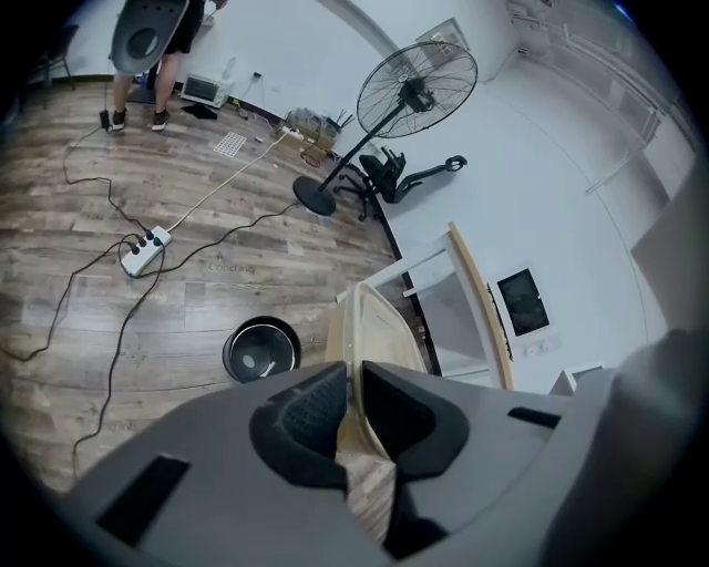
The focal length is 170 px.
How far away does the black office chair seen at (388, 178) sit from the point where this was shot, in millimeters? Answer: 1508 mm
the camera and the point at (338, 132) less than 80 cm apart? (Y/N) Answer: N
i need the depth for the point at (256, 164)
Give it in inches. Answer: 39.7 in
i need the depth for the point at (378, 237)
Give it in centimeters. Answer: 187.0 cm
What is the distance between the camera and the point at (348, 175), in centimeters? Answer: 200.6 cm
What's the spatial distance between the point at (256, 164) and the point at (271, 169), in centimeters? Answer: 12.9 cm
